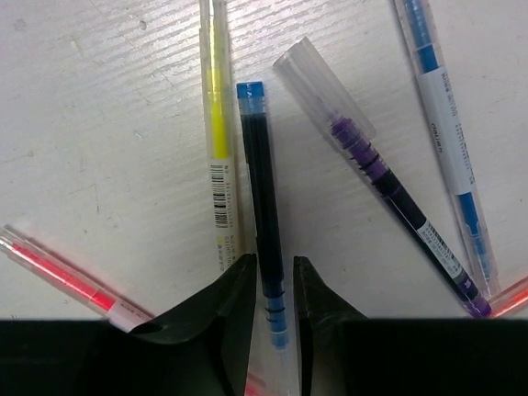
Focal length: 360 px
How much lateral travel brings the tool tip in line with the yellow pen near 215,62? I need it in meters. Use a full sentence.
To line the gripper up with the yellow pen near 215,62, it needs to move 0.020 m to the left.
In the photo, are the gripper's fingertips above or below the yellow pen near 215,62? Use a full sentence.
The gripper's fingertips appear below the yellow pen near 215,62 in the photo.
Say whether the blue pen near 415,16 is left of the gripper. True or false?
False.
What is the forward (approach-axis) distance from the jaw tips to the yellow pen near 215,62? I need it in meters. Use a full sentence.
Moving straight along its axis, the tool tip reaches the level of the yellow pen near 215,62 after 0.042 m.
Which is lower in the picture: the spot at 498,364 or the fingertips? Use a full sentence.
In the picture, the spot at 498,364 appears lower than the fingertips.
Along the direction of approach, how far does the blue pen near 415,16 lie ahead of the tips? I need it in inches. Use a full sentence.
The remaining forward travel before the fingers are even with the blue pen near 415,16 is 2.0 in.
